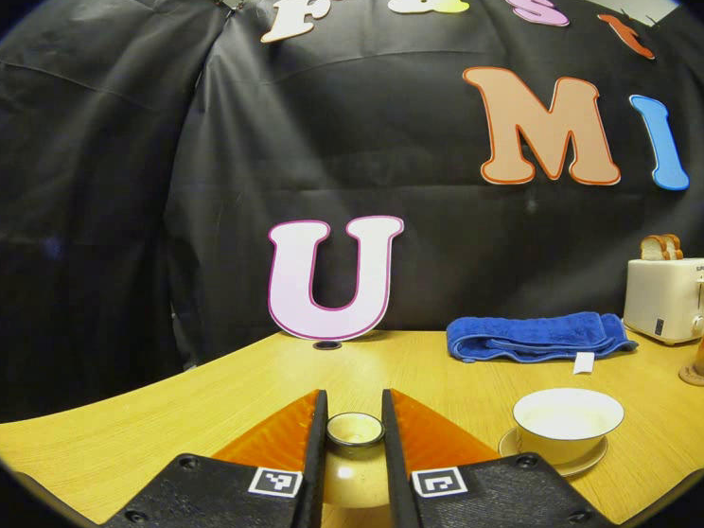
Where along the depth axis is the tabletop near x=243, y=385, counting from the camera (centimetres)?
33.4cm.

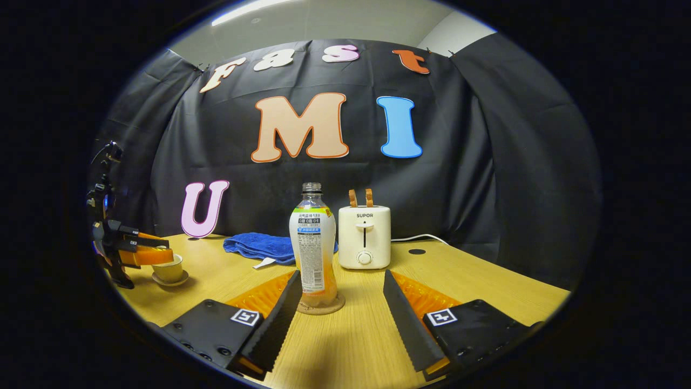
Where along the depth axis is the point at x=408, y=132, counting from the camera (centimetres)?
59.8cm.

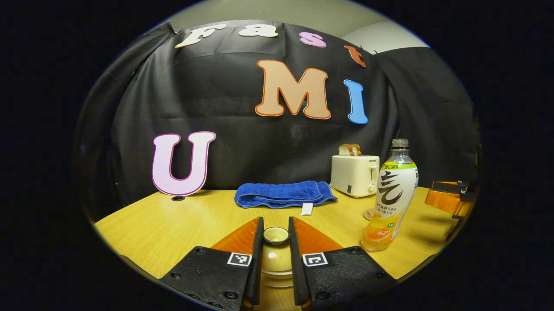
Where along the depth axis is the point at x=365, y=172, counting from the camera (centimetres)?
41.8cm.

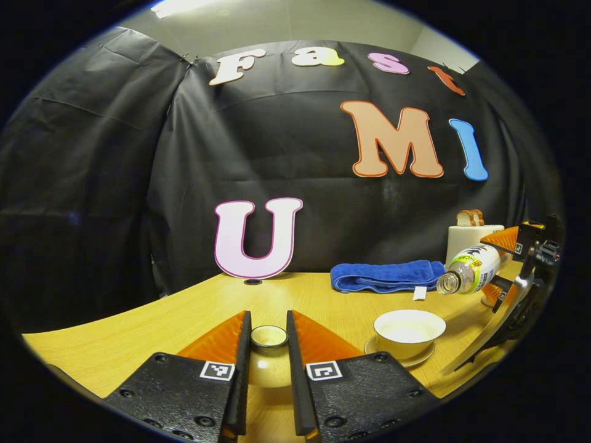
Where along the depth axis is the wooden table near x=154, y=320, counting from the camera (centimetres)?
21.5cm.

